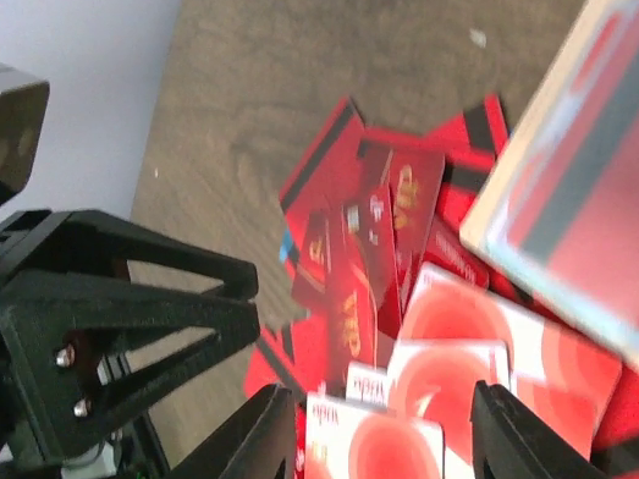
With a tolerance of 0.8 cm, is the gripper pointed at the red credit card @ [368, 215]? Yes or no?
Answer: No.
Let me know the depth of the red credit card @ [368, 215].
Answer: About 23.7 cm.
